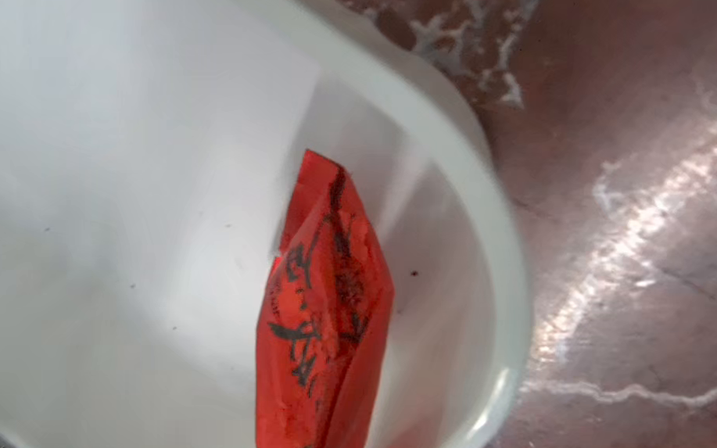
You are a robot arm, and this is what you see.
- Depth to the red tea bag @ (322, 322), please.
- approximately 4.7 inches
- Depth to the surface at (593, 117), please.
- approximately 5.4 inches
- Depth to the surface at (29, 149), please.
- approximately 7.7 inches
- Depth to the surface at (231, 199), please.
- approximately 7.0 inches
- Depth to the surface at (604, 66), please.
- approximately 5.2 inches
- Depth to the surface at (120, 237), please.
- approximately 7.9 inches
